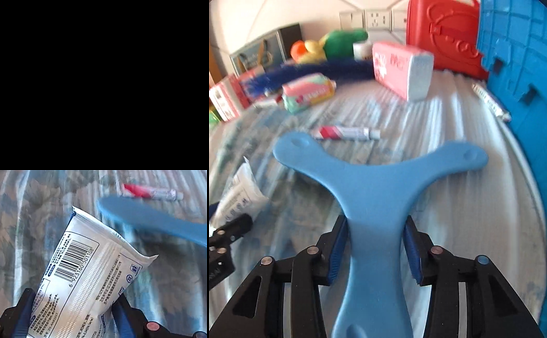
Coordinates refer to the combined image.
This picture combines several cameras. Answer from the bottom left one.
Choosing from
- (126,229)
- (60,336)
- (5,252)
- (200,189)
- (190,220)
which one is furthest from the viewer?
(200,189)

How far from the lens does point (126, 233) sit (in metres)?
0.18

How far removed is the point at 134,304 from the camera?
150mm

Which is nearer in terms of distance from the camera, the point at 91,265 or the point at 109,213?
the point at 91,265

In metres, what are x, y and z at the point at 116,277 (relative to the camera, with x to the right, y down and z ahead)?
(0.009, 0.014, 0.109)

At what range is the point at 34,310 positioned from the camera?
97 millimetres

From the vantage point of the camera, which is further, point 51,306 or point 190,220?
point 190,220

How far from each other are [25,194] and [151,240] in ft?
0.52

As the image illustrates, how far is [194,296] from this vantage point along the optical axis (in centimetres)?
16.1

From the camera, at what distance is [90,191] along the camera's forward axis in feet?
0.68

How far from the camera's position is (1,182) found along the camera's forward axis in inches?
7.73

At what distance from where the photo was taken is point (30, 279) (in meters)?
0.14

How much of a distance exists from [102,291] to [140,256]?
0.04 meters

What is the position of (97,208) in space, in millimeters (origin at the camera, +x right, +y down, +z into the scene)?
(-7, -52, 195)

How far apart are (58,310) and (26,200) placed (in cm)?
14.9

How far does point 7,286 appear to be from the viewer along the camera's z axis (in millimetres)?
139

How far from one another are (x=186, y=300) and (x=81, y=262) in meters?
0.12

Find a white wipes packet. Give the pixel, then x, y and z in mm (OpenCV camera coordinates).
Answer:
(84,294), at (-11, 24, 99)
